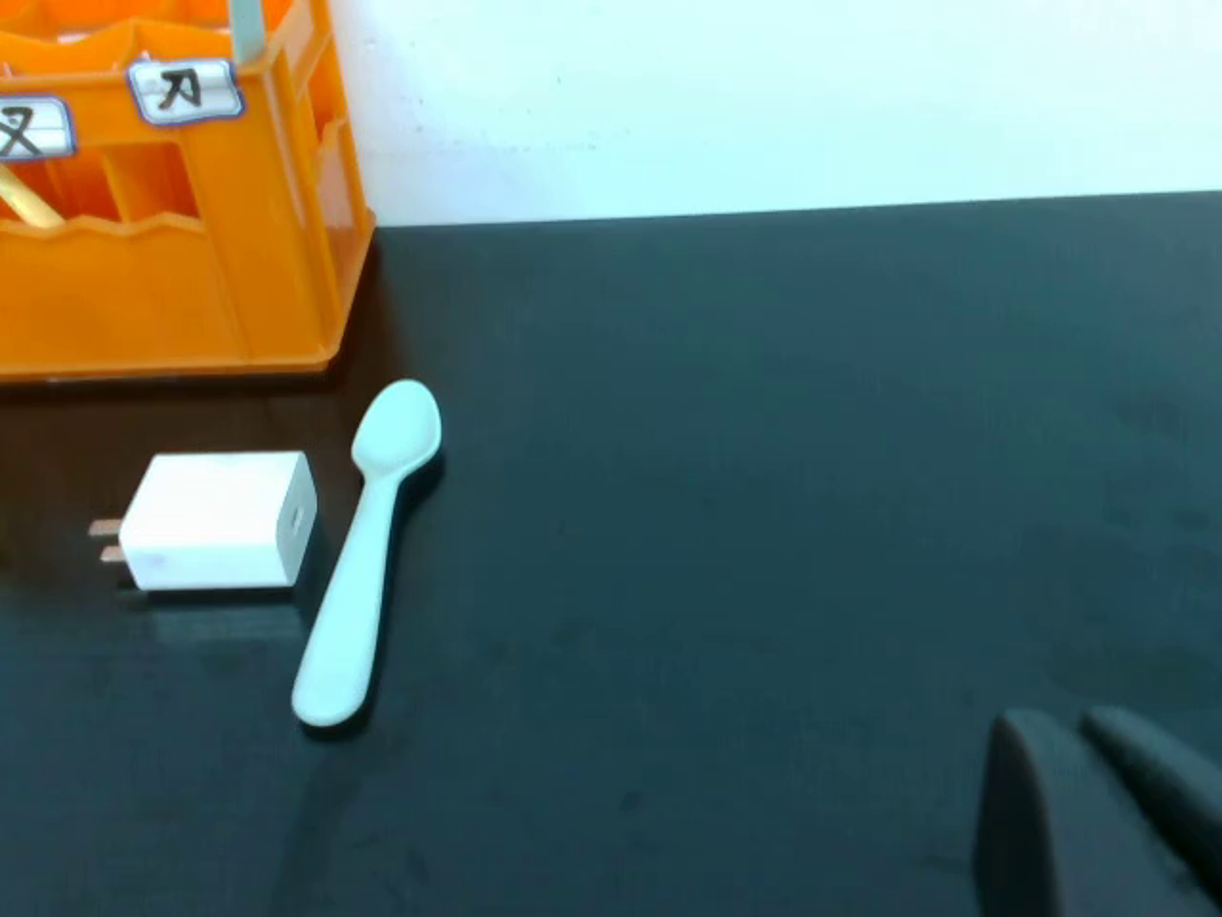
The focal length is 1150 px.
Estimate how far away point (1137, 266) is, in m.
0.561
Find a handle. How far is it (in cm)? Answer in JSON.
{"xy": [337, 663], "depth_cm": 37.1}
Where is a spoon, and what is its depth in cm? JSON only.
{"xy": [396, 440], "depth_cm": 46.0}
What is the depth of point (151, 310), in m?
0.480
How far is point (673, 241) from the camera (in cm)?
59.2
